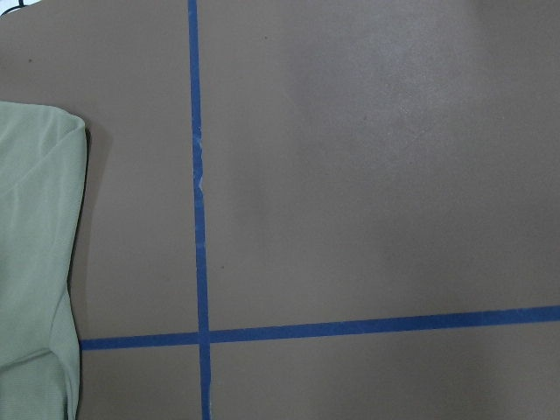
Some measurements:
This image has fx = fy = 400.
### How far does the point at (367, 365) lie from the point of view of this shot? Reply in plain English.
About 303 mm.

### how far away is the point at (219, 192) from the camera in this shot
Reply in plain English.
366 mm.

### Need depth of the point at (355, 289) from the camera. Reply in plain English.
Estimated at 314 mm.

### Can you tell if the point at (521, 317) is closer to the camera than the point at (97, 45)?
yes

